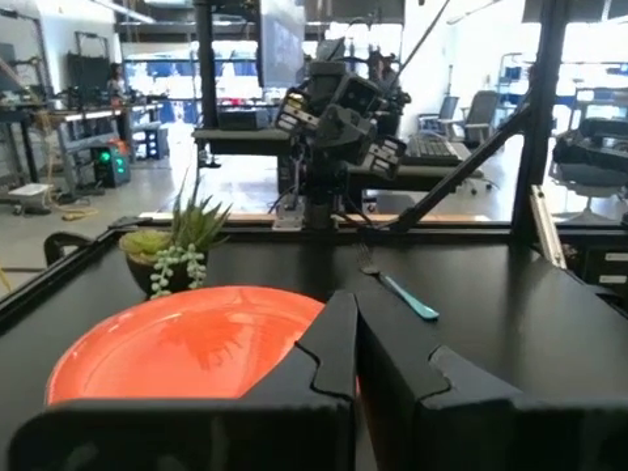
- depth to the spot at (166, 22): 4.68 metres
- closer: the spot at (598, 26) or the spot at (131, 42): the spot at (598, 26)
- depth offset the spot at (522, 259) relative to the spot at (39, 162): -3.55 metres
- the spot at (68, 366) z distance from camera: 0.36 metres
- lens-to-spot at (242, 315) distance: 0.46 metres
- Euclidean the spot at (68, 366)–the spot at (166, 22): 5.16 metres
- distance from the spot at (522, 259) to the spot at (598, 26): 4.22 metres
